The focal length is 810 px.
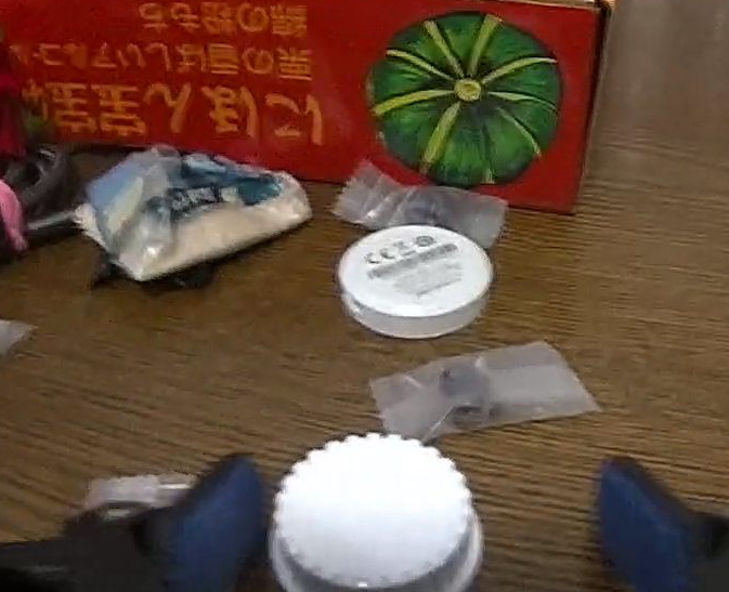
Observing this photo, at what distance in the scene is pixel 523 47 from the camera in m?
0.22

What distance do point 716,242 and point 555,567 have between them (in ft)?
0.44

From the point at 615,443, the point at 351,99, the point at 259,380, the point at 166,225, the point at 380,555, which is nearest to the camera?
the point at 380,555

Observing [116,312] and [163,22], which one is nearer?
[116,312]

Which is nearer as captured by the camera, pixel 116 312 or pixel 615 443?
pixel 615 443

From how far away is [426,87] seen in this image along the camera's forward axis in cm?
23.7

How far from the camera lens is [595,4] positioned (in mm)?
212

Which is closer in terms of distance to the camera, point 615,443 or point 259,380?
point 615,443

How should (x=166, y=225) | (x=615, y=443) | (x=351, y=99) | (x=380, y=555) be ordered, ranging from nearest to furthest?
(x=380, y=555)
(x=615, y=443)
(x=166, y=225)
(x=351, y=99)

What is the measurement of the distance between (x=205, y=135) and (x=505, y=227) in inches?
4.27

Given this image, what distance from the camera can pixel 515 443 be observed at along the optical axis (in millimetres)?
181

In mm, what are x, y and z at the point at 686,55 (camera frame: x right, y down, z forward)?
(161, -122, 370)

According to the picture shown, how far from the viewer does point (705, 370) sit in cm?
19.6

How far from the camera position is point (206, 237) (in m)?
0.23

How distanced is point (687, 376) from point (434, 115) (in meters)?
0.11

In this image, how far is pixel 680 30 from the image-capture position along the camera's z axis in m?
0.40

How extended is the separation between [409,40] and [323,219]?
6.3 centimetres

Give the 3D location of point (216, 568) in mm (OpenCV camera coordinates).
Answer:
(-21, 38, 108)

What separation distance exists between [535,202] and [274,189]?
3.29 inches

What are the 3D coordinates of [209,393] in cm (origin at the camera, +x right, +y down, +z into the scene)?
(-3.9, 2.4, 19.9)

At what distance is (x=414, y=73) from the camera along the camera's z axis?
0.772ft

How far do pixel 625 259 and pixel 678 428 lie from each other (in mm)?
69

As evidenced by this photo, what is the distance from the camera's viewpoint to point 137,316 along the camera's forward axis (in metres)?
0.22
